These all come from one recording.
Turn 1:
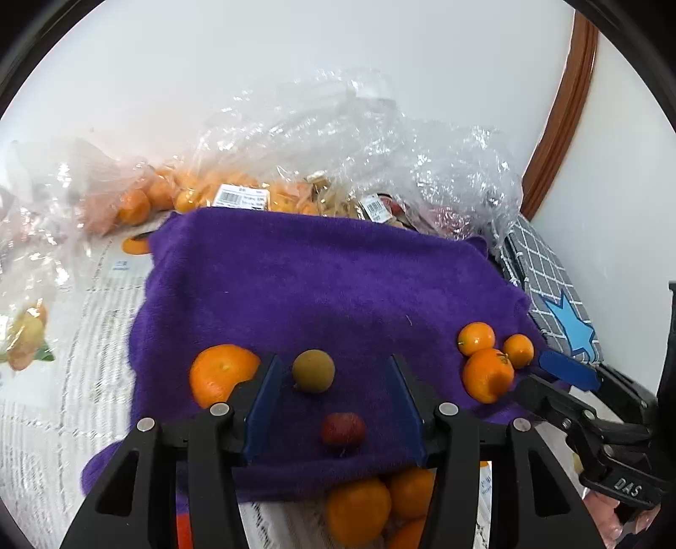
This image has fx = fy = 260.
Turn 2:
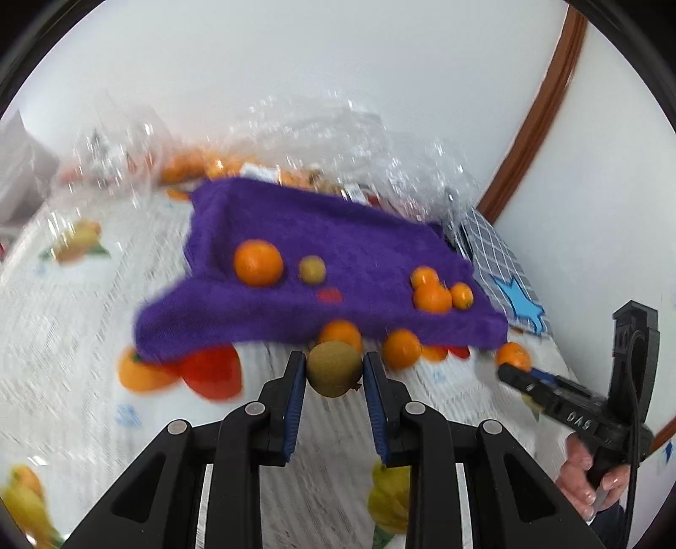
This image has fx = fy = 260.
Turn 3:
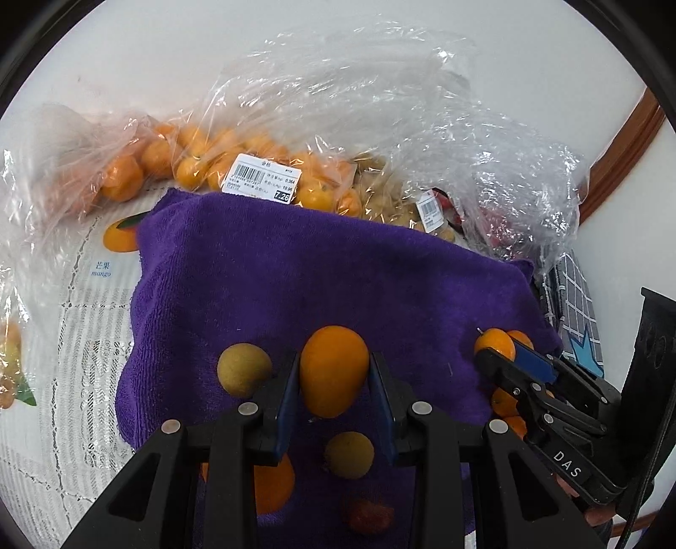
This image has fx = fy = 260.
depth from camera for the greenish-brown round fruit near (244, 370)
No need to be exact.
11 centimetres

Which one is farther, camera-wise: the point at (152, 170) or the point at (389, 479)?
The point at (152, 170)

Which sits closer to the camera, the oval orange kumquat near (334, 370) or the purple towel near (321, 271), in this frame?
The oval orange kumquat

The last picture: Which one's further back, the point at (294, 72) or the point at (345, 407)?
The point at (294, 72)

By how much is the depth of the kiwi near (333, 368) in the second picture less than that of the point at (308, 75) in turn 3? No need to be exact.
7 centimetres

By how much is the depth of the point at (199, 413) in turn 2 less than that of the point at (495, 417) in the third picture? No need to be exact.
4 centimetres

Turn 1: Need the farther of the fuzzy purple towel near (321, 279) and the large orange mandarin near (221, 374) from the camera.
The fuzzy purple towel

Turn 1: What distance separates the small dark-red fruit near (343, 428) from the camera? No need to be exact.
12 centimetres

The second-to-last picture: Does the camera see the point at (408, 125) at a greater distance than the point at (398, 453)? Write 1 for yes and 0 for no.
1

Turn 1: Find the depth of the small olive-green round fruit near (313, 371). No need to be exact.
14 centimetres

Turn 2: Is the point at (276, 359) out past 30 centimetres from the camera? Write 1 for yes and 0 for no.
0

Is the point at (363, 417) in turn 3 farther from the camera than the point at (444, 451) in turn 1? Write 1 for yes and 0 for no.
1

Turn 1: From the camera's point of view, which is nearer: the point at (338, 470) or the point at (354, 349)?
The point at (338, 470)

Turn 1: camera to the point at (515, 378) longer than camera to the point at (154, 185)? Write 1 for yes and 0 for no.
0

